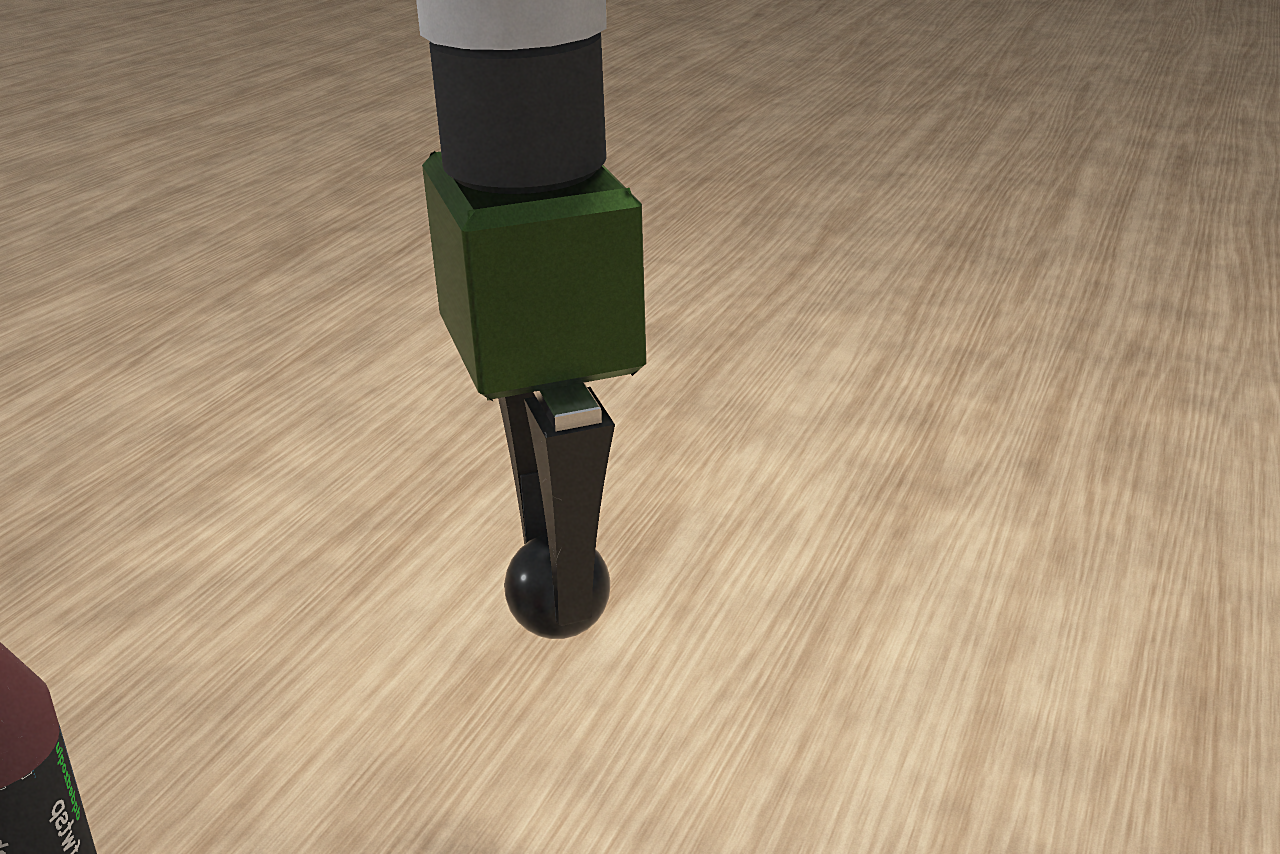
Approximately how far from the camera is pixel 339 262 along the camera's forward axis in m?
1.22

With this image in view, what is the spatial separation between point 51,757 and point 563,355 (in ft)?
0.89

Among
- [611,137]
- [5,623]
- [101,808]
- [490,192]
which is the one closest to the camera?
[490,192]

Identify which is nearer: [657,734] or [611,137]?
[657,734]

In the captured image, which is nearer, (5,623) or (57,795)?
(57,795)

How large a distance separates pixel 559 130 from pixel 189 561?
1.675 ft

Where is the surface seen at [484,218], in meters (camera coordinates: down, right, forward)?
(-0.060, -0.045, 0.369)

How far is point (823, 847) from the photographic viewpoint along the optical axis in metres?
0.58

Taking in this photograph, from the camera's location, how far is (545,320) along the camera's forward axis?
1.274ft

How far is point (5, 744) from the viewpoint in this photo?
1.551 ft

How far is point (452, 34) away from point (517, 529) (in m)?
0.49

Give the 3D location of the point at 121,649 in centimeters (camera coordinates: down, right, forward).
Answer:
(12.3, -28.7, 70.7)

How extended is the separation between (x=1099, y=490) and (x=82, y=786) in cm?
63.5

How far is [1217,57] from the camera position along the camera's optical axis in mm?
1958

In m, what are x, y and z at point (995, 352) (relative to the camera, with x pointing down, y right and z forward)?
(-0.061, 0.289, 1.038)

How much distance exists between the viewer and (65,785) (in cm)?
50.6

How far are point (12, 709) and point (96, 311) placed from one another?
0.72 meters

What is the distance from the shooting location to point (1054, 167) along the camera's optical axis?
1472mm

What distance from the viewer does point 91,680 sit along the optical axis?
2.243 ft

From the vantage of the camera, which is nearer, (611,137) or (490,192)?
(490,192)

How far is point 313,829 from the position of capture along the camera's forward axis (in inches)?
23.25

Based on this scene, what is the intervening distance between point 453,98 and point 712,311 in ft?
2.47

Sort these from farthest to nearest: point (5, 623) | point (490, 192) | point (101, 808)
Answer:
1. point (5, 623)
2. point (101, 808)
3. point (490, 192)
